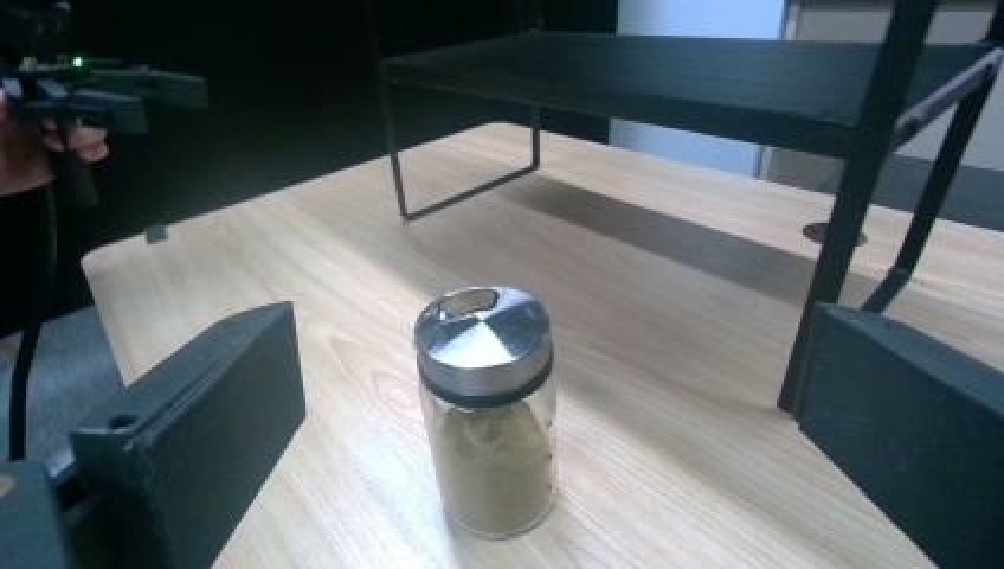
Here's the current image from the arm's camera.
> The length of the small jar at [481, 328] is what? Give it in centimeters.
14.1
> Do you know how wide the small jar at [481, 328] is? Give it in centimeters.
6.8
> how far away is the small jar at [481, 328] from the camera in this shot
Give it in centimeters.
25.4
